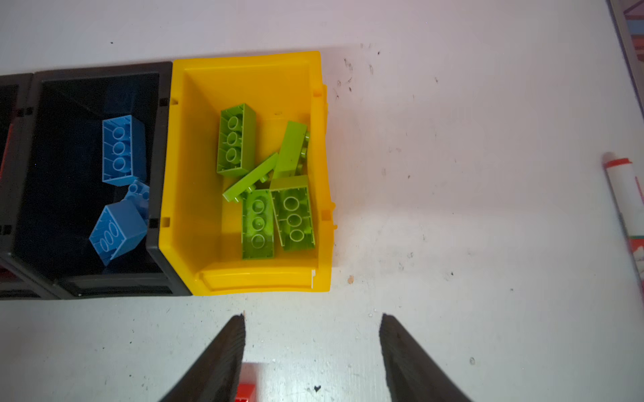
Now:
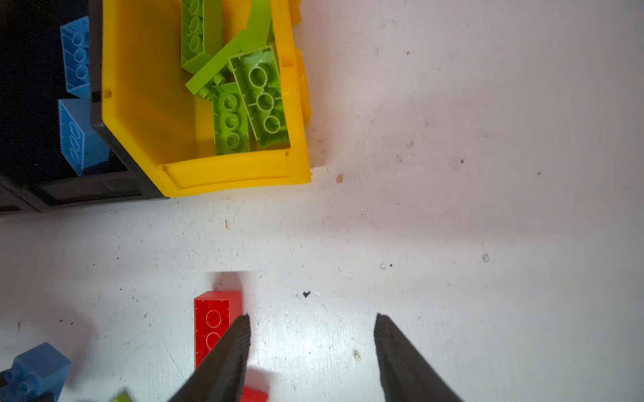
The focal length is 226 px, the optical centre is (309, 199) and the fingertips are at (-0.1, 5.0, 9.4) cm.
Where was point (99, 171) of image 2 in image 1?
[127, 262]
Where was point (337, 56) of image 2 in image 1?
[351, 171]
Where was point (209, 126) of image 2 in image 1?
[235, 223]
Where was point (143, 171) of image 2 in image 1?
[181, 279]
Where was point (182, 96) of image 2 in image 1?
[214, 197]
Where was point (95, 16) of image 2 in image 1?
[157, 150]
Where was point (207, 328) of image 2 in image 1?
out of view
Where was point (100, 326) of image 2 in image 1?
out of view
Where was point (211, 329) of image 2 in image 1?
out of view
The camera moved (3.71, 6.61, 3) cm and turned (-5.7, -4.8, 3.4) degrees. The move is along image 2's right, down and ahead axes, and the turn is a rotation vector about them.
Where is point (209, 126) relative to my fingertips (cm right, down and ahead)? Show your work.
Same point in image 1: (235, 223)
Lens distortion: small, but non-square pixels can throw off triangulation
Estimated depth ≈ 21.2 cm
Right of the camera ≈ -9.4 cm
Down from the camera ≈ -6.4 cm
From the fingertips = (right, down, depth) - fingertips = (-9.4, -6.4, 21.2) - (-0.1, 5.0, 9.4) = (-9.3, -11.4, 11.8) cm
Is that point where the fingertips would close? no
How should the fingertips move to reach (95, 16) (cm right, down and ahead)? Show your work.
Same point in image 1: (157, 150)
Lens distortion: small
With the camera's turn undone = (157, 150) rotated by (5.7, 4.8, -3.4) degrees = (177, 137)
Parallax in y = 137 - 16 = 121 px
Pixels from centre = 137 - 199 = -62 px
Depth = (focal length · move down - pixels from centre · move ahead) / parallax = (226 · 6.61 - (-62) · 3) / 121 = (1493.86 - (-186)) / 121 = 1679.86 / 121 = 13.9 cm
Right of the camera ≈ -13.2 cm
Down from the camera ≈ -10.6 cm
From the fingertips = (right, down, depth) - fingertips = (-13.2, -10.6, 13.9) - (-0.1, 5.0, 9.4) = (-13.1, -15.6, 4.5) cm
Is that point where the fingertips would close? no
